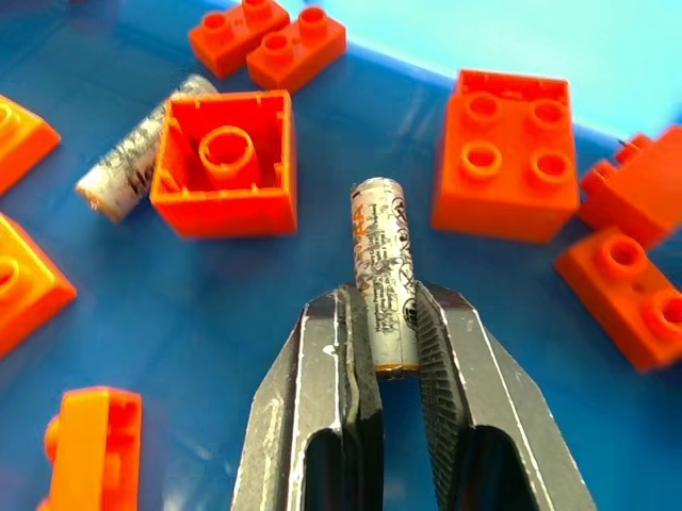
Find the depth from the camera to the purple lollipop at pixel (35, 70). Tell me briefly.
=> I can't see the purple lollipop here.
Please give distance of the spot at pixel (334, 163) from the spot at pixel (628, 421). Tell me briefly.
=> About 98 millimetres, straight-line.
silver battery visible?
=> yes
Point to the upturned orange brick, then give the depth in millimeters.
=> (225, 164), 113 millimetres
